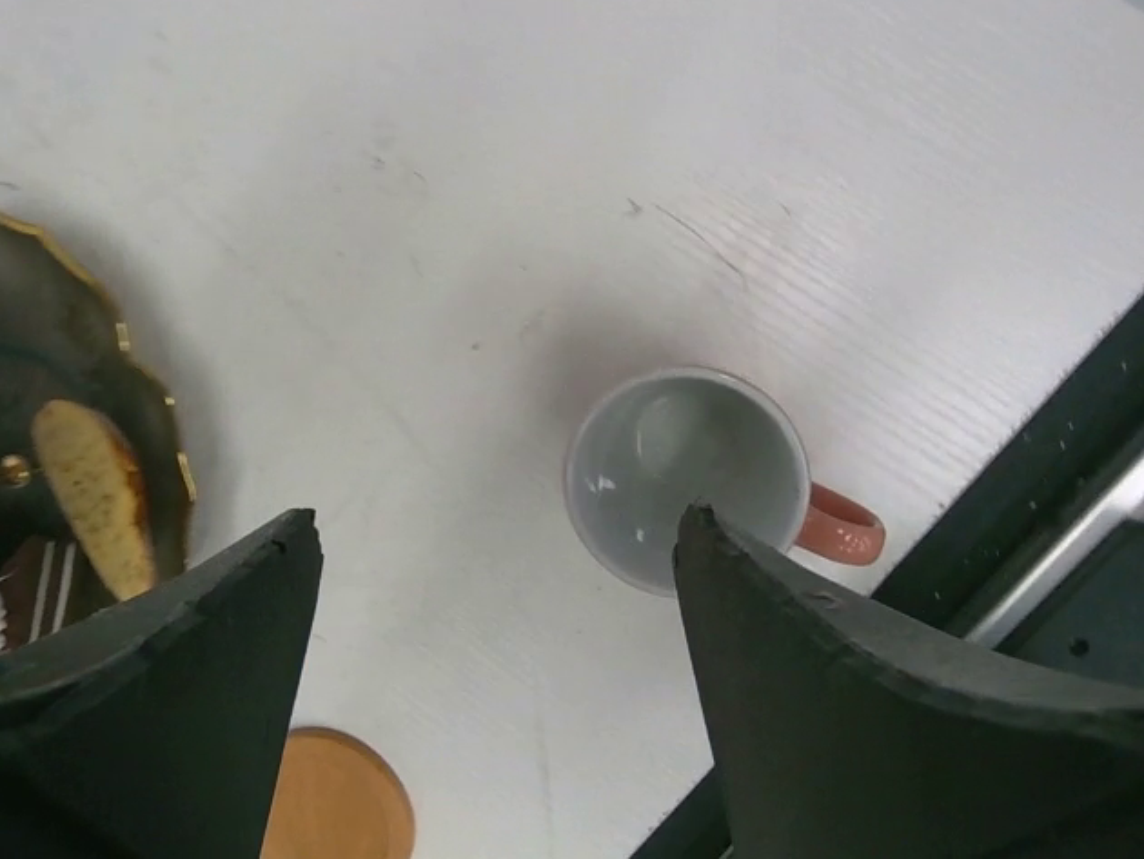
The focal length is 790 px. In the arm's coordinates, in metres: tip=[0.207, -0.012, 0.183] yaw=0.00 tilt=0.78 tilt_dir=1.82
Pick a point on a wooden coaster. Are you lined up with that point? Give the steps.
Wooden coaster: pixel (344, 818)
Spot straight below the gripper: (568, 455)
Error right in the image ≈ -0.120 m
Error up in the image ≈ -0.191 m
Image right, in the arm's axes = (cos(yaw), sin(yaw)) = (cos(0.00), sin(0.00)) = (1.000, 0.000)
Image up, in the arm's axes = (-sin(yaw), cos(yaw)) = (0.000, 1.000)
Move = error right × image right + error up × image up = -0.120 × (1.000, 0.000) + (-0.191) × (0.000, 1.000) = (-0.120, -0.191) m
Target = tip + move = (0.207, -0.012) + (-0.120, -0.191) = (0.087, -0.203) m
Length of the move = √((-0.120)² + (-0.191)²) = 0.226 m
Lined up (within 0.02 m)? 0.226 ≥ 0.02, so no
